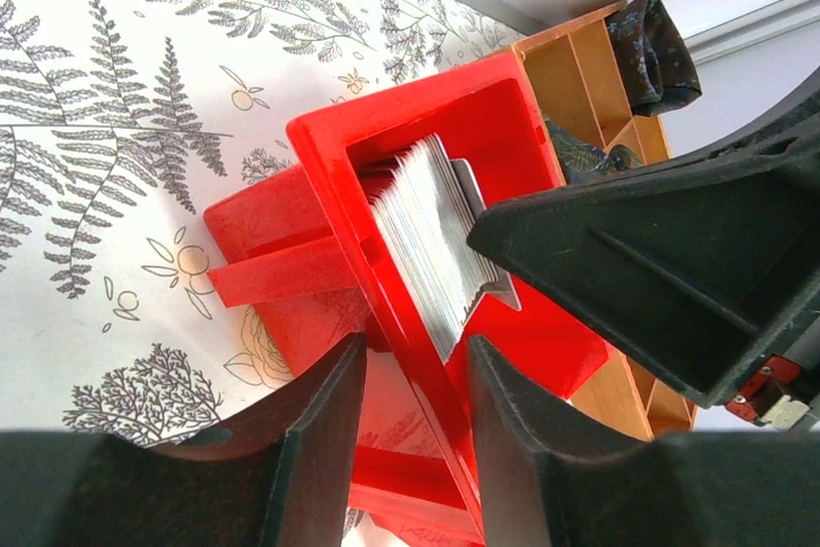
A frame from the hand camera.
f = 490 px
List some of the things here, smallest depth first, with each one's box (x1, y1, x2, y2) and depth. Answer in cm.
1. stack of white cards: [366, 136, 499, 362], 14.8 cm
2. wooden organizer box: [502, 1, 696, 440], 32.8 cm
3. black fabric item: [606, 0, 702, 116], 40.8 cm

